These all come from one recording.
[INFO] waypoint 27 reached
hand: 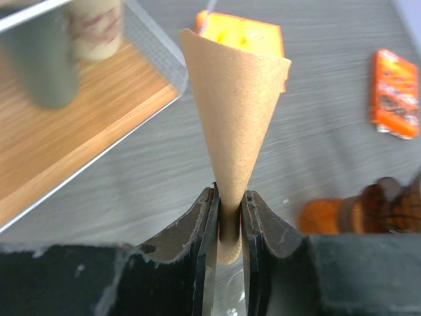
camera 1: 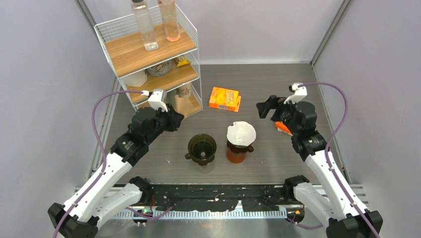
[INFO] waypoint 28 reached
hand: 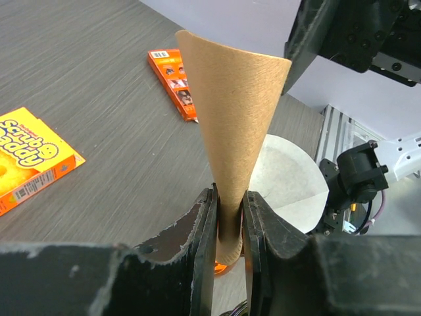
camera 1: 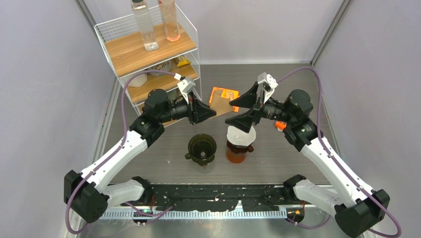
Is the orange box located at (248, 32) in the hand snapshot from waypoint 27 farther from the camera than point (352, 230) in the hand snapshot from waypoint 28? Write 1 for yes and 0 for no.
0

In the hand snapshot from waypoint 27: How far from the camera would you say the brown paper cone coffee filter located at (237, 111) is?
Approx. 3.8 inches

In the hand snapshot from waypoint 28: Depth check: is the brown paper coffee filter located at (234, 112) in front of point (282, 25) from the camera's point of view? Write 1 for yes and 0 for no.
1

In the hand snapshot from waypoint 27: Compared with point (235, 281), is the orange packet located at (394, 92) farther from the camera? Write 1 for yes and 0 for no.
1

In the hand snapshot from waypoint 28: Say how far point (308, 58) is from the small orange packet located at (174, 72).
Approx. 18.2 inches

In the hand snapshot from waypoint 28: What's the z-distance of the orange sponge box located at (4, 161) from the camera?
Approx. 14.9 inches

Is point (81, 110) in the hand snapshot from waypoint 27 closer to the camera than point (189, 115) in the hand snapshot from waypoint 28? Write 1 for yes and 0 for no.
1

